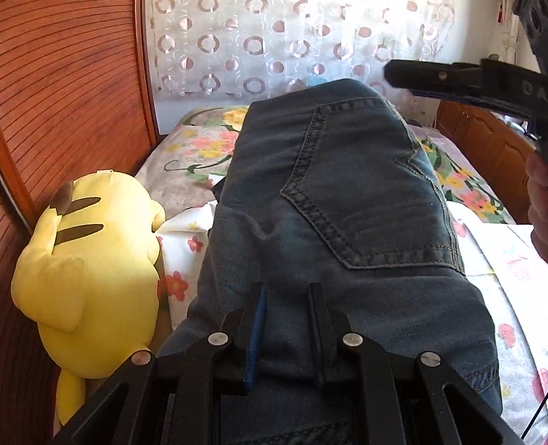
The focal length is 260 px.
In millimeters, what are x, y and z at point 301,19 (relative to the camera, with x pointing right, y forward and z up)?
(153, 1254, 1301)

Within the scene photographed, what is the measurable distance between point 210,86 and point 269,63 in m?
0.43

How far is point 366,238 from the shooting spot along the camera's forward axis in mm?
126

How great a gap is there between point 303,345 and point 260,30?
175.8 centimetres

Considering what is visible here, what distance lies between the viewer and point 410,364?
6.3cm

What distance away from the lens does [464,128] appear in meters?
1.39

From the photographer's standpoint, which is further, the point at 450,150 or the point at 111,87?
the point at 450,150

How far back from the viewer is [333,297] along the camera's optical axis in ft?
0.36

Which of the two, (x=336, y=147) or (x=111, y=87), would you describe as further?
(x=111, y=87)

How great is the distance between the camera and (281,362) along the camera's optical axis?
3.63 inches

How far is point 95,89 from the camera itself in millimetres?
486

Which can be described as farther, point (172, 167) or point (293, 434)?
point (172, 167)

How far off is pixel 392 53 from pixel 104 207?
1.89 m

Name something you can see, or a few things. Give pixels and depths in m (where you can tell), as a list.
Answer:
- jeans (335,216): 0.137 m
- curtain (294,26): 1.290 m
- bed (542,345)
- slatted wooden wardrobe (54,96)
- yellow plush (87,274): 0.250 m

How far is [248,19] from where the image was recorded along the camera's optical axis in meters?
1.24

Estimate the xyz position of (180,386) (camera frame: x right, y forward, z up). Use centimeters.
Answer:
(-2.6, 5.5, -4.3)

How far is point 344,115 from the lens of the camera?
16.6 cm

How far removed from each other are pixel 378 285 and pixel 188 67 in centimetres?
183.5
